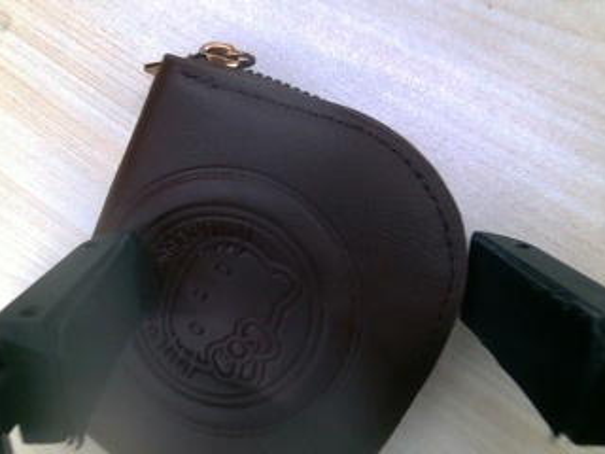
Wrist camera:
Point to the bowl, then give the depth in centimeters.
There isn't a bowl in this view.
Locate the pouch and estimate the distance from the camera (centimeters).
(280, 284), 9.1 cm
Determine the distance from the surface at (4, 131) to the surface at (447, 116). Use a full sentence.
The straight-line distance between the surface at (4, 131) and the surface at (447, 116) is 13.3 cm.
